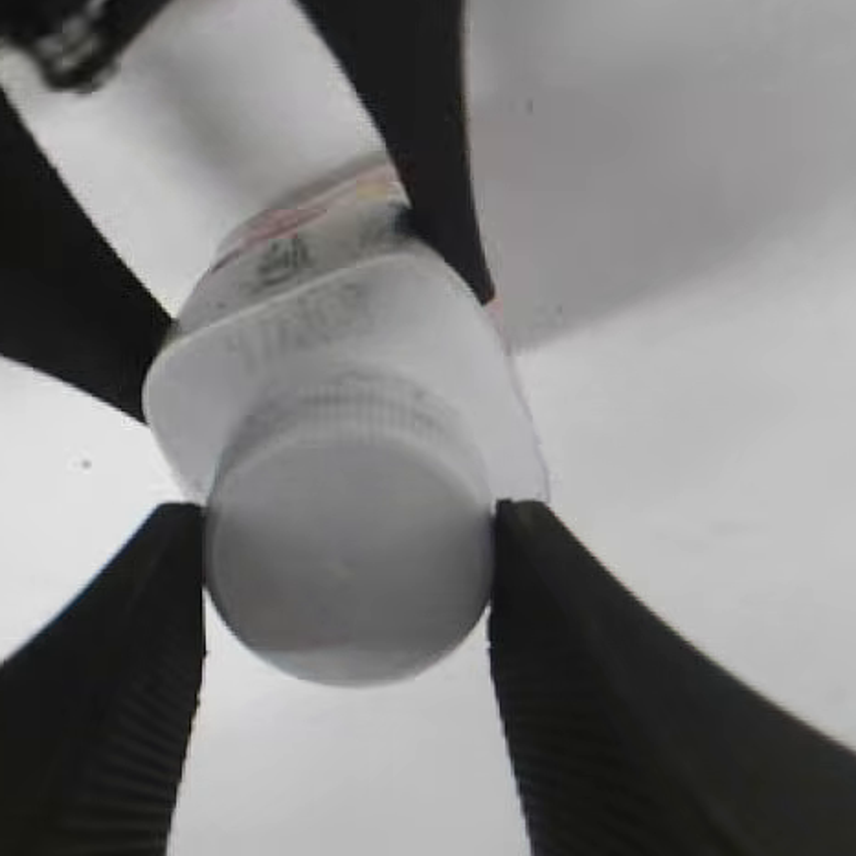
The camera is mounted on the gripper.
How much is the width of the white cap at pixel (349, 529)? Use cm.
Approx. 3.4 cm

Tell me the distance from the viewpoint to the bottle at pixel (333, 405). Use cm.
Approx. 11.3 cm

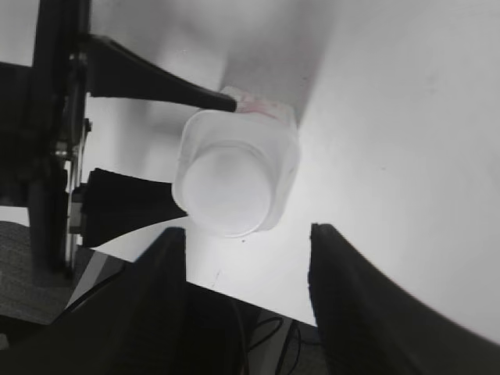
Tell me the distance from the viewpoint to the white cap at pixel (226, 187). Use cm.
Approx. 15.1 cm

